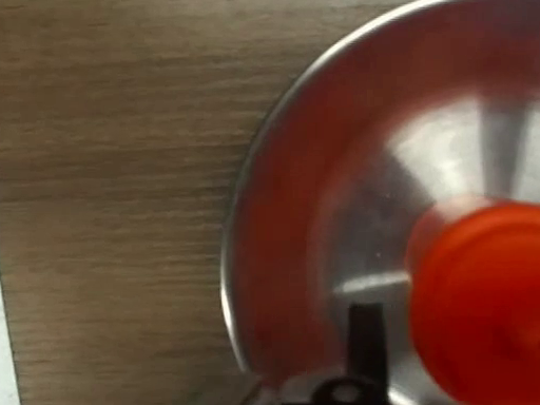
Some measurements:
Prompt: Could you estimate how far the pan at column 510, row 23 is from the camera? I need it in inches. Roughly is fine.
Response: ~7 inches.

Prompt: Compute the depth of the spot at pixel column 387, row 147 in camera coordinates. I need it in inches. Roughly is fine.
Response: ~8 inches.

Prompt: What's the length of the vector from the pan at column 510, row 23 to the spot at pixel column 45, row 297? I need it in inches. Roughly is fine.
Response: ~6 inches.

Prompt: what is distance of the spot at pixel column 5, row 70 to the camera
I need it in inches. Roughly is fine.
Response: ~9 inches.

